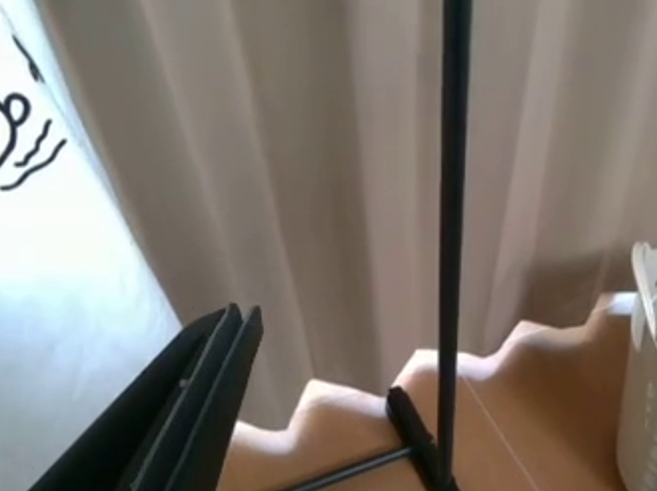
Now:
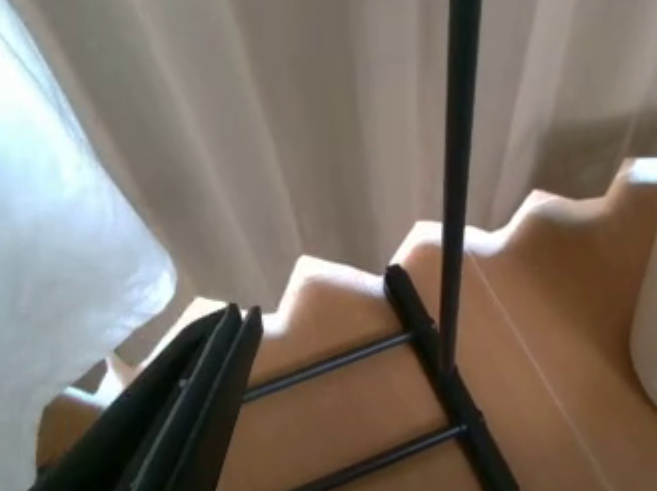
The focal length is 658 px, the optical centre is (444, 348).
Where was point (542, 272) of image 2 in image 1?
[531, 394]
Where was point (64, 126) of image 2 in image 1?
[132, 245]
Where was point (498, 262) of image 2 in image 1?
[491, 386]
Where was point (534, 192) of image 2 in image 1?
[521, 323]
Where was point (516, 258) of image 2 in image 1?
[507, 382]
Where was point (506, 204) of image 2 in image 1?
[496, 332]
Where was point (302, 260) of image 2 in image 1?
[311, 384]
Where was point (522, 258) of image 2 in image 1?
[512, 382]
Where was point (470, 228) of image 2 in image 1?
[463, 352]
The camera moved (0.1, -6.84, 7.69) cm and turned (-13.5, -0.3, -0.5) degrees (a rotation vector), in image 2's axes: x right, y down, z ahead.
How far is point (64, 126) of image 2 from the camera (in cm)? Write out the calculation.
In image 1: (132, 245)
Lens distortion: small
Corrected for the turn = (132, 245) rotated by (13.5, 0.3, 0.5) degrees = (117, 74)
Disparity in x = 117 − 64 = 53 px
Pixels from centre = 117 − 444 = -327 px
Depth = (focal length × move right − pixels from centre × move ahead) / disparity = (658 × 0.1 − (-327) × 7.69) / 53 = (65.8 − (-2514.63)) / 53 = 2580.43 / 53 = 48.7 cm
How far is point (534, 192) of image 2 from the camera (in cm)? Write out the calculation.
In image 1: (521, 323)
Lens distortion: small
Corrected for the turn = (521, 323) rotated by (13.5, 0.3, 0.5) degrees = (528, 164)
Disparity in y = 164 − 192 = -28 px
Pixels from centre = 164 − 348 = -184 px
Depth = (focal length × move down − pixels from centre × move ahead) / disparity = (658 × (-6.84) − (-184) × 7.69) / (-28) = (-4500.72 − (-1414.96)) / (-28) = -3085.76 / (-28) = 110.2 cm
